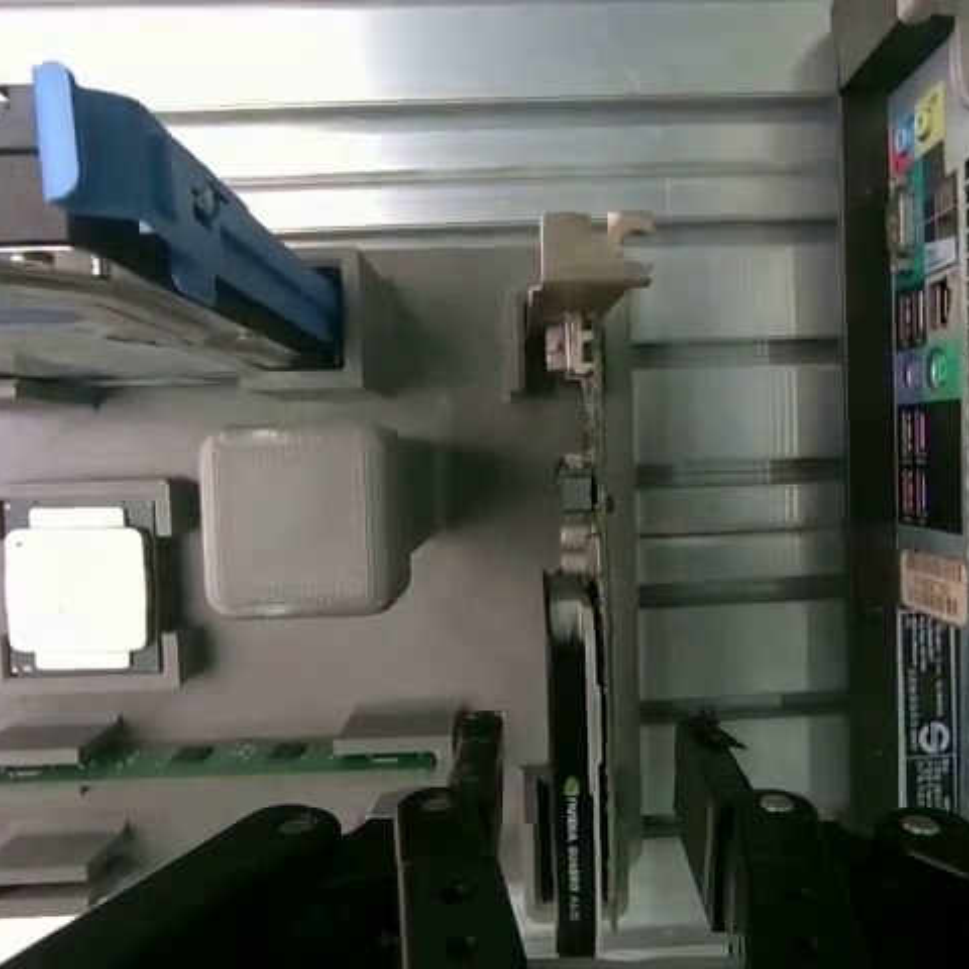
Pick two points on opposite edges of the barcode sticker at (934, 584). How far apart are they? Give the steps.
True span ≈ 1.8 cm
Opposite edges: (934, 556), (934, 616)
Span in the image = 616 - 556 = 60 px
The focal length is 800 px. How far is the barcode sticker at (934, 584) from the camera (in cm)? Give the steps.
Distance = focal length · true span / span in the image = 800 · 1.8 / 60 = 24.0 cm
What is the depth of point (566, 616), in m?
0.185
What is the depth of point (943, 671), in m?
0.252
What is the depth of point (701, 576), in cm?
26.7
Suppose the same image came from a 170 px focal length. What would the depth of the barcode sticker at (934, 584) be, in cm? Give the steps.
Distance = focal length · true span / span in the image = 170 · 1.8 / 60 = 5.1 cm
